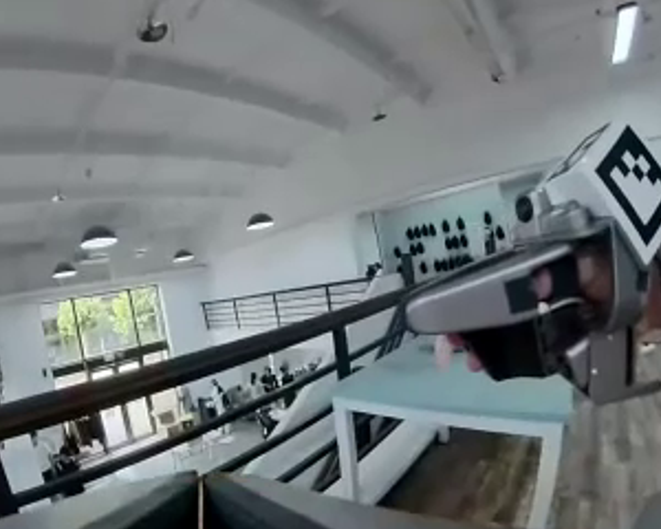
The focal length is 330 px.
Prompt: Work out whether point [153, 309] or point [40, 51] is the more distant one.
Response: It's point [153, 309].

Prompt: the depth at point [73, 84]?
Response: Point [73, 84] sits about 2.77 meters away.

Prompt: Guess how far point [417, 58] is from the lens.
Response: Depth: 4.61 meters.

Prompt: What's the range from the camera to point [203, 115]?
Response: I'd say 4.59 meters.

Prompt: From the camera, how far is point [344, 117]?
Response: Close to 6.20 meters.

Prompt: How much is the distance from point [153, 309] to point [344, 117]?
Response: roughly 5.53 meters

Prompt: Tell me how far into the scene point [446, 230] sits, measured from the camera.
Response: Looks like 7.39 meters.

